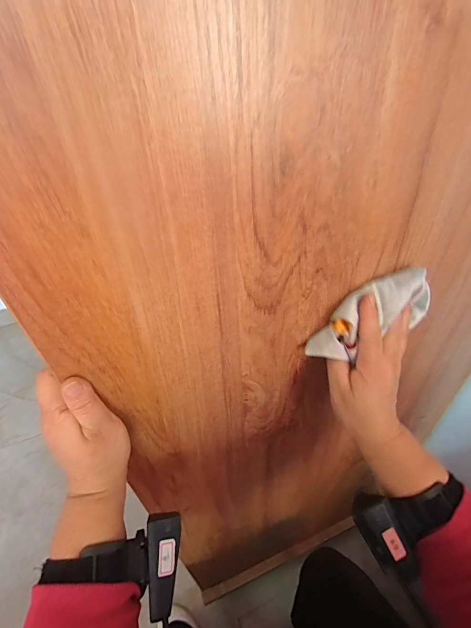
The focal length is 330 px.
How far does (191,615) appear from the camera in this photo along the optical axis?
2.715ft

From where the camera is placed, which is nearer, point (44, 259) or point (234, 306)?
point (44, 259)

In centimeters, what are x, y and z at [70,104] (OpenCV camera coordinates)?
(-7.5, -9.6, 14.9)

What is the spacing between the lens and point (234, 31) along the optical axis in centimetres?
15.4

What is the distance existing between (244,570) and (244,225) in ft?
3.037

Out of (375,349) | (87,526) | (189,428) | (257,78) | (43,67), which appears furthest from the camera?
(189,428)

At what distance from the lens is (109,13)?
13.5 centimetres

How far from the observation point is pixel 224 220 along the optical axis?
0.213 meters

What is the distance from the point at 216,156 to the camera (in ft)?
0.609

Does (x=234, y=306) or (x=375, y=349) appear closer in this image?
(x=234, y=306)

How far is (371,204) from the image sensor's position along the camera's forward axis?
0.248 m

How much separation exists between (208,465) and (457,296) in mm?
366

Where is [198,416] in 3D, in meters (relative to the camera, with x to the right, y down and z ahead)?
(-0.039, 0.107, 0.339)

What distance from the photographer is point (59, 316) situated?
21.2 centimetres

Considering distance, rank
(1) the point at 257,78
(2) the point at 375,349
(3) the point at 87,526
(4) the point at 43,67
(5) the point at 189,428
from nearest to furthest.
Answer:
(4) the point at 43,67
(1) the point at 257,78
(3) the point at 87,526
(2) the point at 375,349
(5) the point at 189,428

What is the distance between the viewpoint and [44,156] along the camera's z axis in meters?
0.157

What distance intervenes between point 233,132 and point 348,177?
9.1 centimetres

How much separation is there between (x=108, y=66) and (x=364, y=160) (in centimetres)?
16.4

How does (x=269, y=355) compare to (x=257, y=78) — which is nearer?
(x=257, y=78)

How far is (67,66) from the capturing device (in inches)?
5.53

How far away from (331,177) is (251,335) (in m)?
0.142

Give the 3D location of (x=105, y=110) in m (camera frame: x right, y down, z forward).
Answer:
(-0.062, -0.097, 0.154)

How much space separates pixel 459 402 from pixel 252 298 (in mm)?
570
